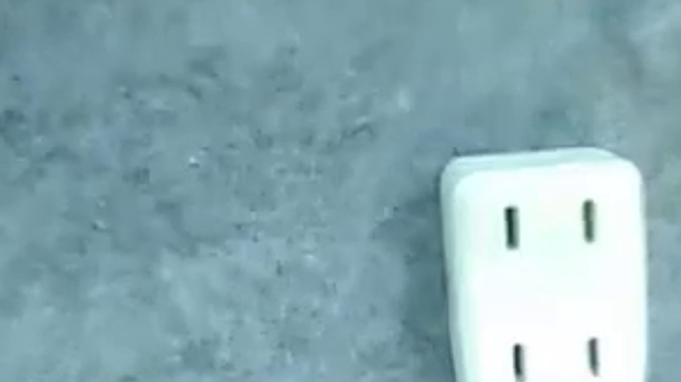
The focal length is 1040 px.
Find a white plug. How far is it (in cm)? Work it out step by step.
Location: (544, 226)
Edge pixels: (452, 326), (645, 313)
Span in pixels = √((645 − 452)² + (326 − 313)²) = 193 px
True span ≈ 3.0 cm
Depth = focal length × true span / span in pixels = 1040 × 3.0 / 193 = 16.2 cm
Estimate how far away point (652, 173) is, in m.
0.179
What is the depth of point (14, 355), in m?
0.175
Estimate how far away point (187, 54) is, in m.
0.167
